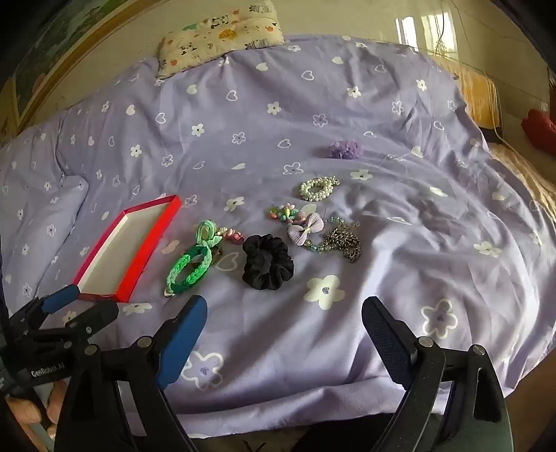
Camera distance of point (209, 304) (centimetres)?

Approximately 21.4 centimetres.

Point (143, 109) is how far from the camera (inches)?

Approximately 21.0 inches.

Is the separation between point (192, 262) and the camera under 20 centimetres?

No.

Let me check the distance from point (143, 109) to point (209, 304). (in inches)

Approximately 26.9 inches.

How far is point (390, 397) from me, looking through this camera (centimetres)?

Approximately 10.1 centimetres.

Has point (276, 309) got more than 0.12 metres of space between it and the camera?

Yes.

